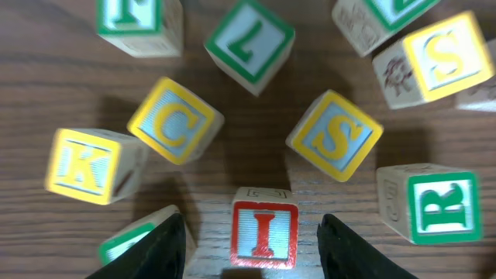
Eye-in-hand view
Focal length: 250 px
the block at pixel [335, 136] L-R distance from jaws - Right 38mm
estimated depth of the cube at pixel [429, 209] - 107mm
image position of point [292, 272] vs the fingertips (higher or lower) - Lower
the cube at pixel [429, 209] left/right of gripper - Right
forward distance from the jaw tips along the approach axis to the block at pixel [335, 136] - 29mm
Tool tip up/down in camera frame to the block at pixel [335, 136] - Up
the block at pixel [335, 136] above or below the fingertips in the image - Above
